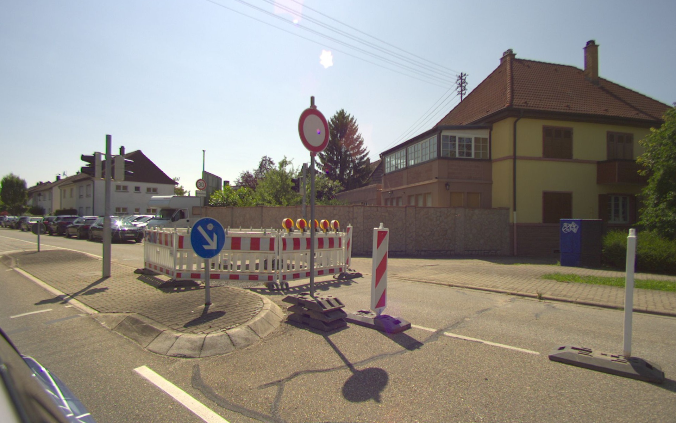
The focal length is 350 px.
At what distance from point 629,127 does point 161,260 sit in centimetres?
2237

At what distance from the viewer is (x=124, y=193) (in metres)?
47.0

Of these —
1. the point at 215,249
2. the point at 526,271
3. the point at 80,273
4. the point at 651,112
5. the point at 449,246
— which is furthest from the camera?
the point at 651,112

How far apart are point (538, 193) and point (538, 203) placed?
0.48 m

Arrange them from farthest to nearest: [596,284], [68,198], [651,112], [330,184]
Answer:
[68,198] > [330,184] > [651,112] > [596,284]

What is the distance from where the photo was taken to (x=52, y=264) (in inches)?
408

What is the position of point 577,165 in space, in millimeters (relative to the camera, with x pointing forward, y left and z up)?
(17359, -12102, 2142)

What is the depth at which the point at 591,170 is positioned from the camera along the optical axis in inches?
690

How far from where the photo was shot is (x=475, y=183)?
57.2 ft

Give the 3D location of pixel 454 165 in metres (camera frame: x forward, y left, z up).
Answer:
(17.22, -5.96, 2.11)

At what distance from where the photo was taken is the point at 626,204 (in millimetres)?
18498

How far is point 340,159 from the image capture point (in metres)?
47.8

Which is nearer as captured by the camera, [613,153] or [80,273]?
[80,273]

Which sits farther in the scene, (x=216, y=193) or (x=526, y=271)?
(x=216, y=193)

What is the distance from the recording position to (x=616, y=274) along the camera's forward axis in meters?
9.66

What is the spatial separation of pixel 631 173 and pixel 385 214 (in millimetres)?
12251

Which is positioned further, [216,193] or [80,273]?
[216,193]

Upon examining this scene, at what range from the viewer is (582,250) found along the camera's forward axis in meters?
11.7

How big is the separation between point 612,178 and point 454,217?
26.9 feet

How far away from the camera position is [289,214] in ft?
48.9

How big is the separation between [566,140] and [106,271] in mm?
19459

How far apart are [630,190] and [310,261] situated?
1772 centimetres

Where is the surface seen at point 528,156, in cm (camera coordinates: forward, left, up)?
(1668, -930, 247)
